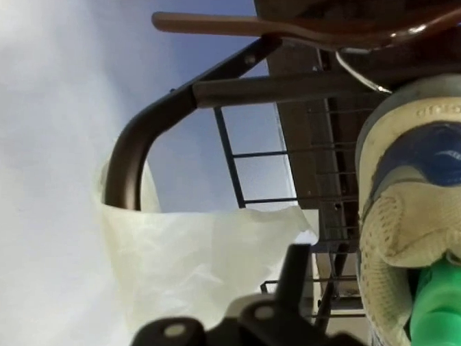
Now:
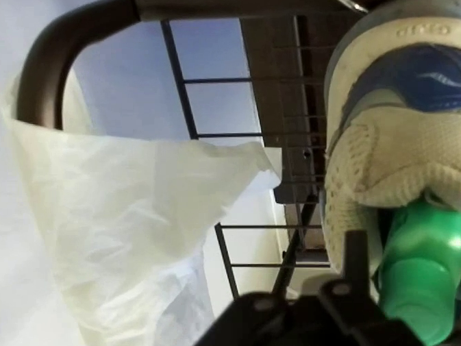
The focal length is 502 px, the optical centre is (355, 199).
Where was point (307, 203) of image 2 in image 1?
[339, 253]
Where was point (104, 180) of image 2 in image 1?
[173, 250]
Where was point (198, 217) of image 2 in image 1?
[248, 276]
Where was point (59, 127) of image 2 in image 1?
[138, 208]
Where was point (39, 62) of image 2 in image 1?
[122, 156]
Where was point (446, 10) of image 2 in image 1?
[458, 90]
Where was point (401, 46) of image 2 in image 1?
[421, 125]
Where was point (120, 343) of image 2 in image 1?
out of view
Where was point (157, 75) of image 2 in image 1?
[196, 136]
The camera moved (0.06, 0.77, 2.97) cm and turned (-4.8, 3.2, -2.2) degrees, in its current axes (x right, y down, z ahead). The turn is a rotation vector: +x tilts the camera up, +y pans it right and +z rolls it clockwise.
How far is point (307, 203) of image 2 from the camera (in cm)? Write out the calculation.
Match in image 1: (339, 253)
Lens distortion: small
With the camera's turn undone = (339, 253) rotated by (4.8, -3.2, 2.2) degrees = (310, 210)
Disparity in y = 210 - 203 = 7 px, too small to triangulate
Depth ≈ 63.0 cm
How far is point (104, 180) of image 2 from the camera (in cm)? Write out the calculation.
Match in image 1: (173, 250)
Lens distortion: small
With the camera's turn undone = (173, 250) rotated by (4.8, -3.2, 2.2) degrees = (140, 201)
Disparity in x = 140 - 104 = 36 px
Pixels from centre = 140 - 355 = -215 px
Depth = (focal length * move right - pixels from centre * move ahead) / disparity = (502 * 0.06 - (-215) * 2.97) / 36 = (30.12 - (-638.55)) / 36 = 668.67 / 36 = 18.6 cm
